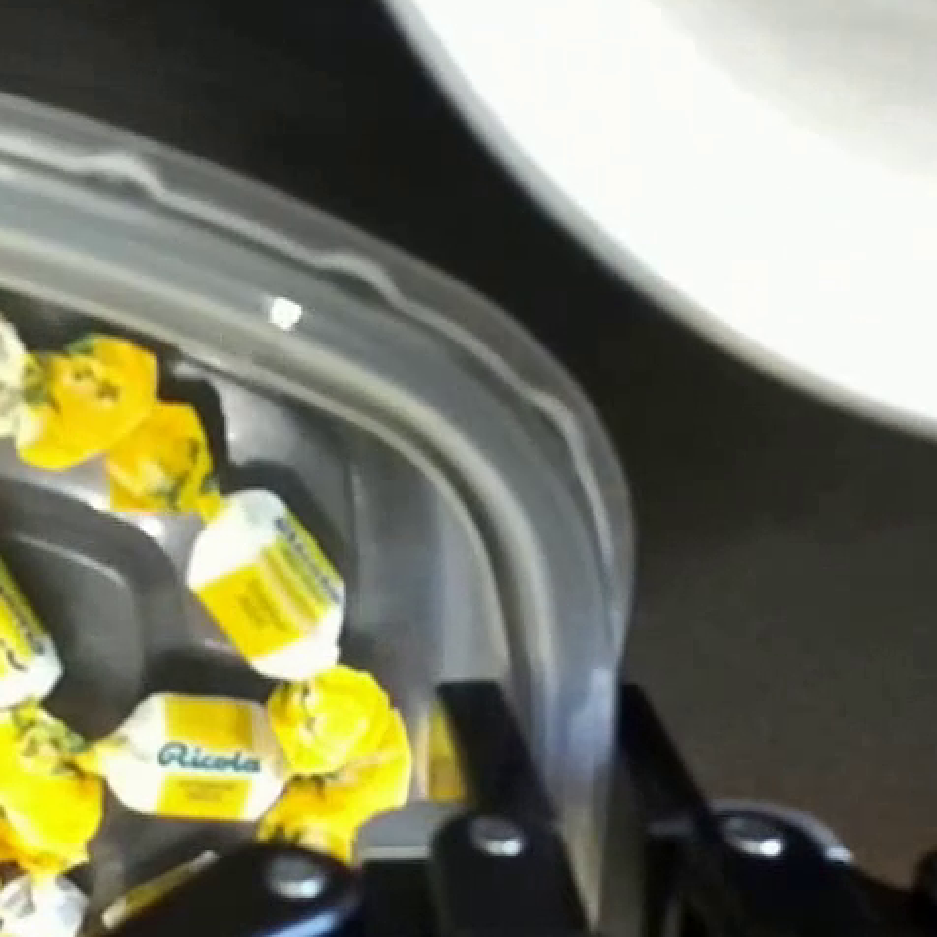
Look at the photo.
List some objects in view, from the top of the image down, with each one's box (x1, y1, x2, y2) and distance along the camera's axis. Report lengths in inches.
yellow wrapped candy: [16, 335, 157, 470]; 7.4 in
yellow wrapped candy: [104, 402, 220, 518]; 7.6 in
yellow wrapped candy: [185, 490, 346, 681]; 7.5 in
yellow wrapped candy: [260, 669, 413, 860]; 7.8 in
yellow wrapped candy: [79, 693, 289, 823]; 8.1 in

